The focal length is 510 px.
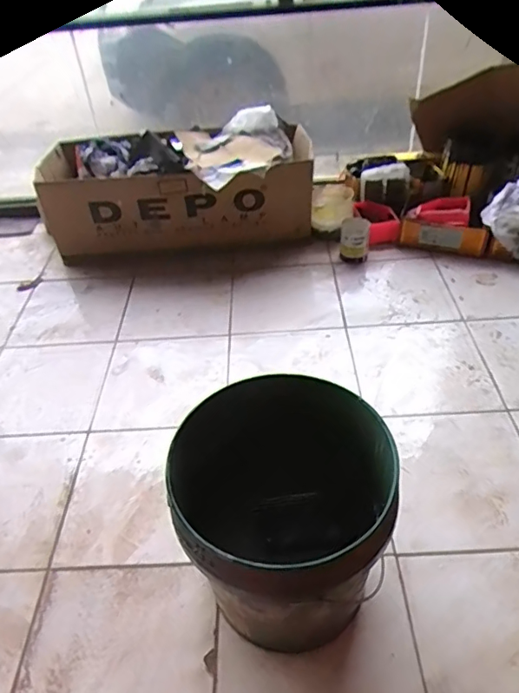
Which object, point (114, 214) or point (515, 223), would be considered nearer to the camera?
point (515, 223)

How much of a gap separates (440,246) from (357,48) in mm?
723

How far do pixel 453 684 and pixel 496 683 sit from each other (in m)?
0.06

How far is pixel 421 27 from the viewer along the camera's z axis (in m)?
1.55

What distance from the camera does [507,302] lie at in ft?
4.43

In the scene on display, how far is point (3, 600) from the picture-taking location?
2.834 ft

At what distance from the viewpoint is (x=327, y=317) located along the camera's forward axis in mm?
1366

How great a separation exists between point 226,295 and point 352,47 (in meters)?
0.94

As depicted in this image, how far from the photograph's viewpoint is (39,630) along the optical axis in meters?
0.82

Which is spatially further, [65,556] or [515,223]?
[515,223]

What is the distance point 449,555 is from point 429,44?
4.862 feet

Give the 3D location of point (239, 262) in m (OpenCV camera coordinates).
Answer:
(-0.060, -0.258, 1.574)

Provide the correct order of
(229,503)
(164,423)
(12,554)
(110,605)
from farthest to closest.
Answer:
(164,423) → (12,554) → (110,605) → (229,503)

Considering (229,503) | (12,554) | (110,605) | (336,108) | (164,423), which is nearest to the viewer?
(229,503)

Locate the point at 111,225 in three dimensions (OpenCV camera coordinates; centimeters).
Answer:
(-47.3, -38.7, 163.3)

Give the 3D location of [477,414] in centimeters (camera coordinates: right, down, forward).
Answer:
(46.4, 14.5, 108.5)

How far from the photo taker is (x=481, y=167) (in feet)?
5.23

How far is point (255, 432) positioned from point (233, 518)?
120 millimetres

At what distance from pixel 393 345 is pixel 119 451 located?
0.69 meters

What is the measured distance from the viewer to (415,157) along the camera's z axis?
5.711 ft

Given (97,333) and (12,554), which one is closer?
(12,554)

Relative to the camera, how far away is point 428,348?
1245mm

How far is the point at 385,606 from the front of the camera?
80.6 centimetres
